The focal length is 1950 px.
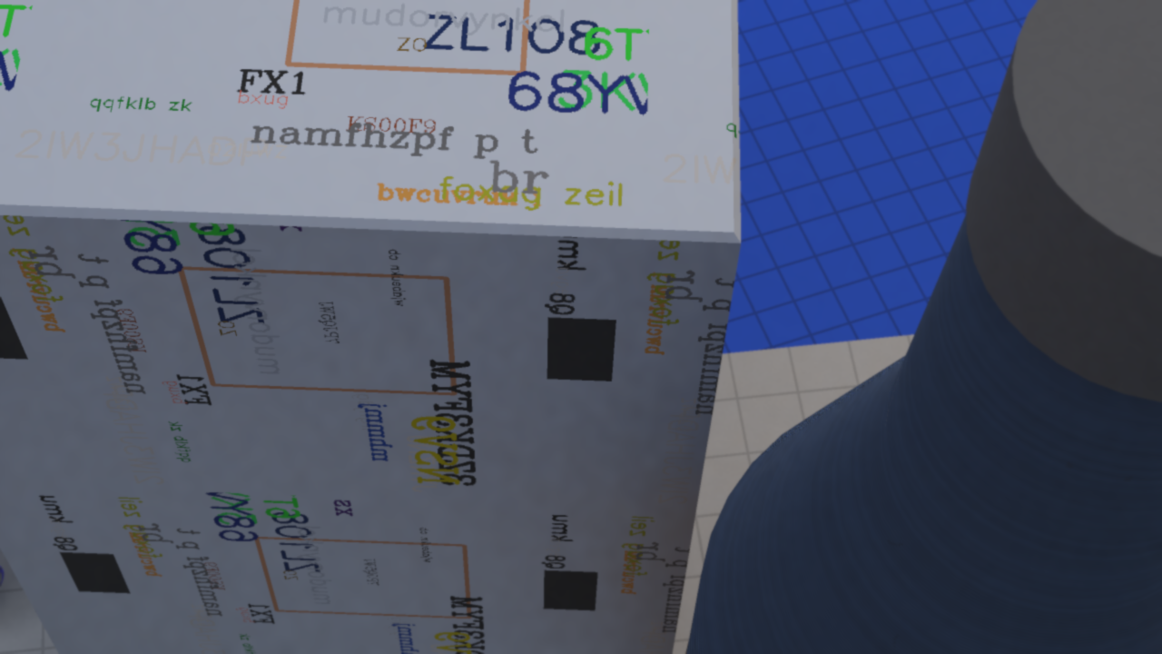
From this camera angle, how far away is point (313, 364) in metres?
0.227

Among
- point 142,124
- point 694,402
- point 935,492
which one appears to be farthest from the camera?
point 694,402

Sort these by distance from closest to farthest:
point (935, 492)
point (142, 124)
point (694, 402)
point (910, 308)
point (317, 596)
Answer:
point (935, 492) < point (142, 124) < point (694, 402) < point (317, 596) < point (910, 308)

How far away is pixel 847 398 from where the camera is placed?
0.202 m

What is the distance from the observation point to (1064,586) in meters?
0.169

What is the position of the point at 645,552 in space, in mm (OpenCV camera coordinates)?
(9, 31, 268)

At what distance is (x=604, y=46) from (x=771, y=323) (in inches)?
7.43

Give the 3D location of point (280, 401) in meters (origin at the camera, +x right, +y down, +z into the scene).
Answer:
(-0.036, 0.009, 0.235)

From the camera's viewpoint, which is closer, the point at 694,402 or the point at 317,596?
the point at 694,402

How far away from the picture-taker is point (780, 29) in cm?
43.7

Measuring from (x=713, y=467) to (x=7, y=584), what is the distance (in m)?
0.135

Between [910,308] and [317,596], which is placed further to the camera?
[910,308]

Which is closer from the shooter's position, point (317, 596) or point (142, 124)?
point (142, 124)

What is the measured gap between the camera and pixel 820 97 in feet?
1.402

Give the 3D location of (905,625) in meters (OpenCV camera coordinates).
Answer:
(0.030, 0.028, 0.182)

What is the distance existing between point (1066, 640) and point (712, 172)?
0.202ft

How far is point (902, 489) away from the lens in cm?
17.6

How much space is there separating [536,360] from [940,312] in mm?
73

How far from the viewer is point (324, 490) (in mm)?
255

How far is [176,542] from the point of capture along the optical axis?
0.886ft

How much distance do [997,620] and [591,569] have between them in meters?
0.105

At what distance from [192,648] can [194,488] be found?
0.187 ft

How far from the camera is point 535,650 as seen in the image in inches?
11.82
